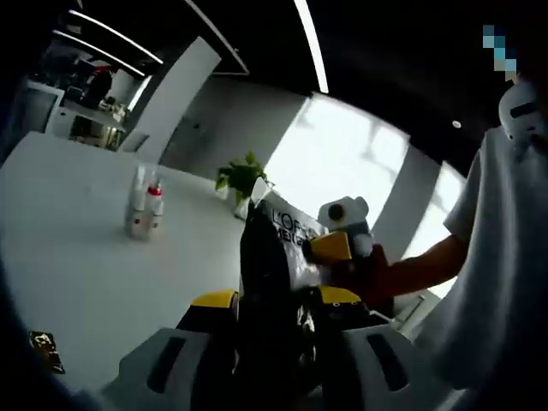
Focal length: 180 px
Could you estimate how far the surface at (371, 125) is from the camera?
232 centimeters
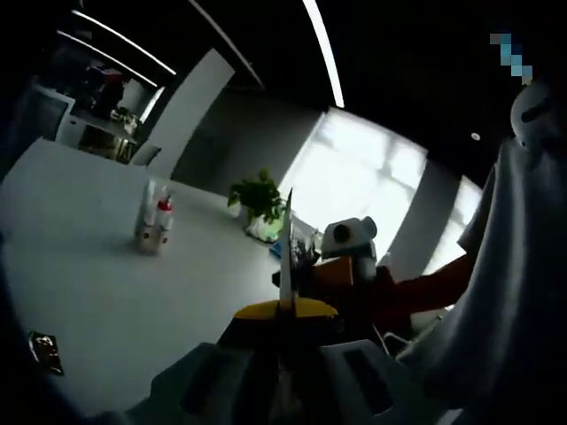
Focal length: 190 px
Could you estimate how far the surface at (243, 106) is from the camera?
318 centimeters
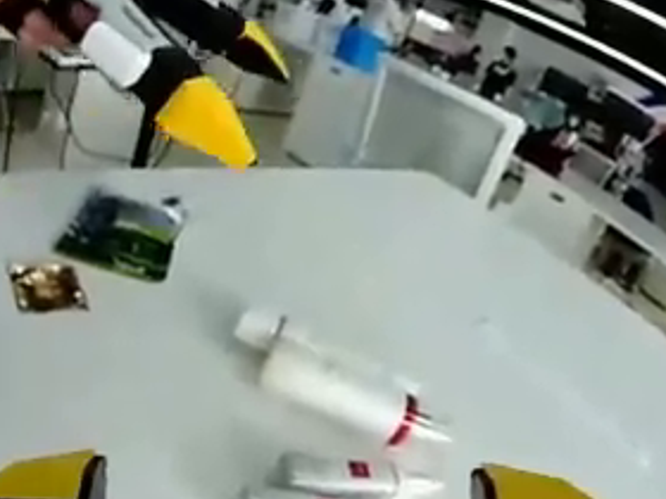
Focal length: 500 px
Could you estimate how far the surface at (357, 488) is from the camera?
31 centimeters
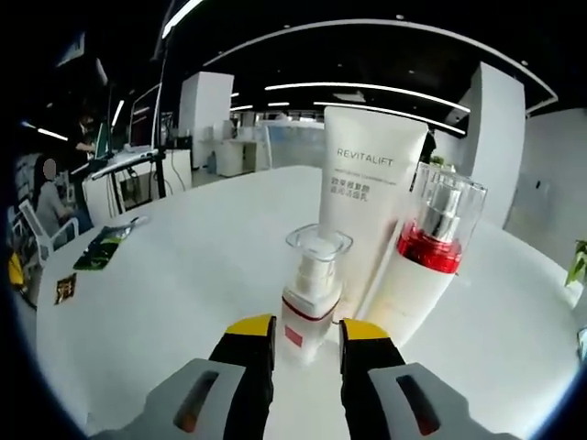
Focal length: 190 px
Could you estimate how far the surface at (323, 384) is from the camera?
12 centimeters
